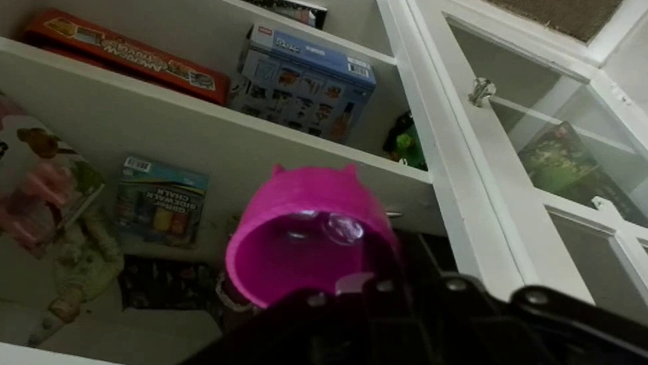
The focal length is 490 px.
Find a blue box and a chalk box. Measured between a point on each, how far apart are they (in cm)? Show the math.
Blue box: pixel (304, 84), depth ≈ 72.6 cm
Chalk box: pixel (160, 200), depth ≈ 53.1 cm
Gap in the image plane ≈ 23.2 cm
Depth gap = 72.6 − 53.1 = 19.5 cm
Distance = √(gap in the image plane² + depth gap²) = √(23.2² + 19.5²) = 30.3 cm
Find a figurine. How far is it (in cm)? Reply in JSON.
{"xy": [80, 265], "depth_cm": 55.6}
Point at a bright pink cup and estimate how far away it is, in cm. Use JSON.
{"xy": [304, 251], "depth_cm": 19.4}
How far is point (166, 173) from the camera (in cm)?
51.8
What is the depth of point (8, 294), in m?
0.69
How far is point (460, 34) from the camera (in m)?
0.99
